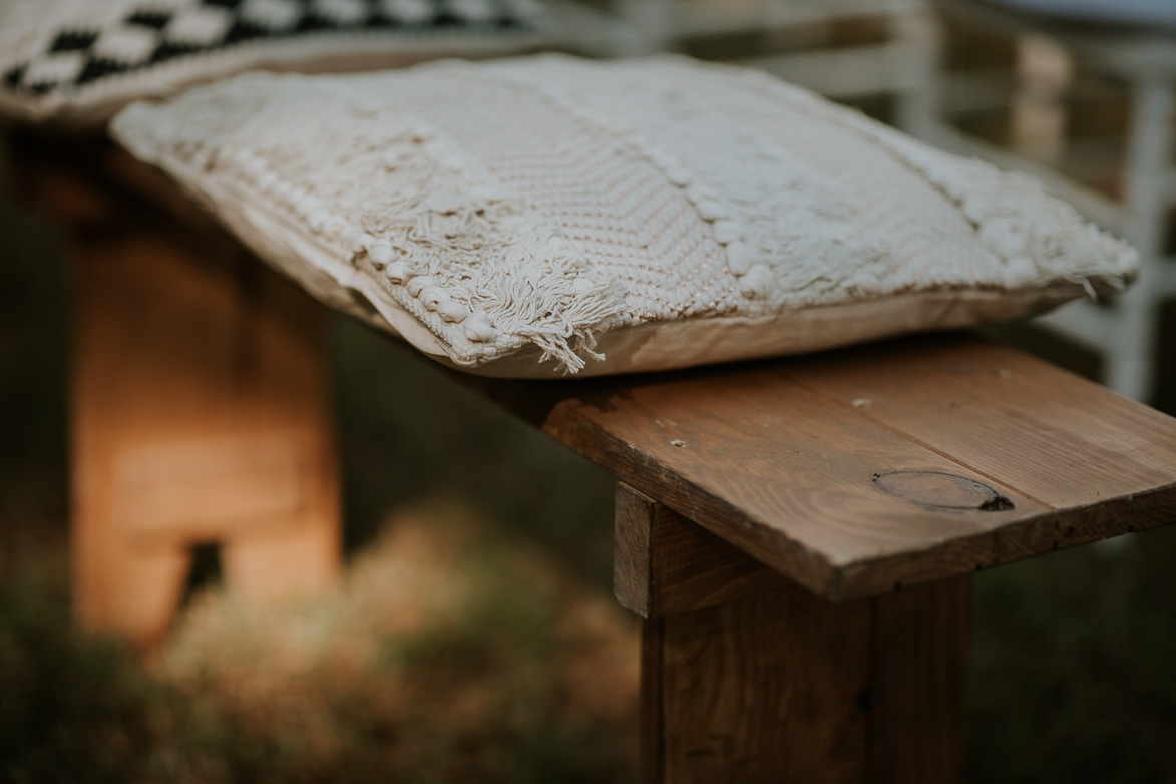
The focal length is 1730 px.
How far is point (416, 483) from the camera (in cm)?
210.1
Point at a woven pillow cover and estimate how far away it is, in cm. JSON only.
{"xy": [613, 211], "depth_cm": 95.7}
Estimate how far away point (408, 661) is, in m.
1.627
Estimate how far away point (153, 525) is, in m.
1.628
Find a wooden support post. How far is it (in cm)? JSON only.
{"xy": [191, 429], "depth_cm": 166.3}
